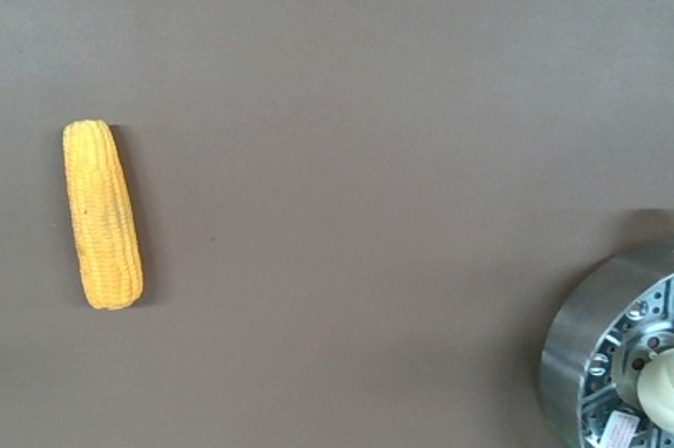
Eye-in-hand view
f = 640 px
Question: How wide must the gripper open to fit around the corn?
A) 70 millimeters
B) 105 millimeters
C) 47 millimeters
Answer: C)

